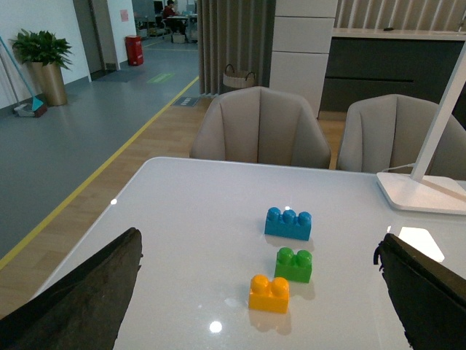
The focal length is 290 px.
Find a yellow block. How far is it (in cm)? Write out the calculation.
Position in the image: (269, 294)
Opposite edges: (250, 291), (289, 296)
Span in the image = √((289 − 250)² + (296 − 291)²) = 39 px
True span ≈ 6.1 cm
Depth = focal length × true span ÷ span in the image = 290 × 6.1 ÷ 39 = 45.4 cm
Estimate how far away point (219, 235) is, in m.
0.635
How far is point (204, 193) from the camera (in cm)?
77.7
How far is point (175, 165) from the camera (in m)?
0.901
